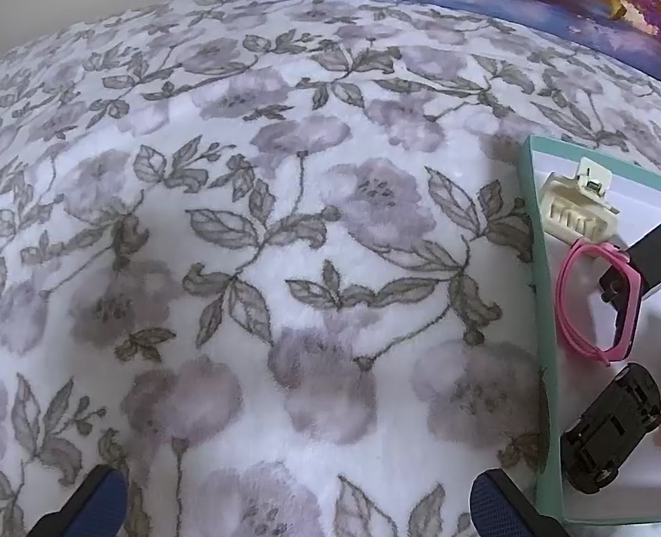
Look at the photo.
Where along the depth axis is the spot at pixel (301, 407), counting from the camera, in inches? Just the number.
7.5
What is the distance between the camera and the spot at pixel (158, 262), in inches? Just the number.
9.3
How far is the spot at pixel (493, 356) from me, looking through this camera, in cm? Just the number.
20.0
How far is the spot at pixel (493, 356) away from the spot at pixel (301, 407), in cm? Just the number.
10.2
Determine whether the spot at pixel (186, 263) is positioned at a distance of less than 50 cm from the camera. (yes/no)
Yes.
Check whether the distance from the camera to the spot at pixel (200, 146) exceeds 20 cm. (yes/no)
Yes.
